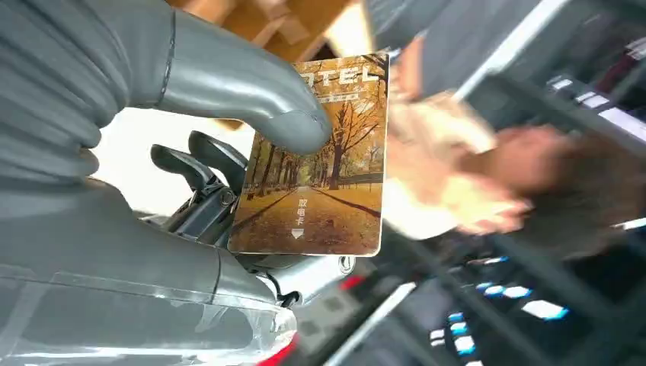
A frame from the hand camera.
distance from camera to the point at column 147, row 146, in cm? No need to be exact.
39 cm

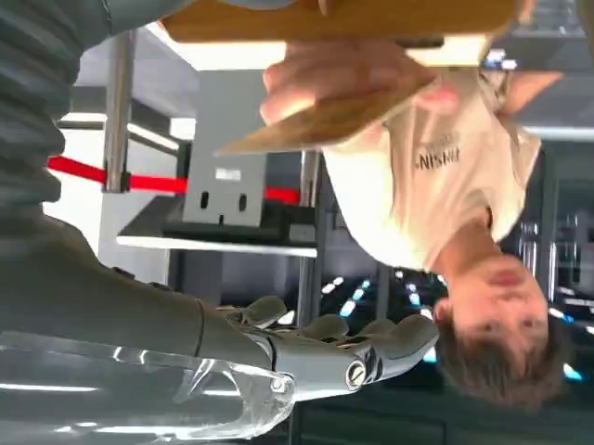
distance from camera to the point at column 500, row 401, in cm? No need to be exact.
56 cm

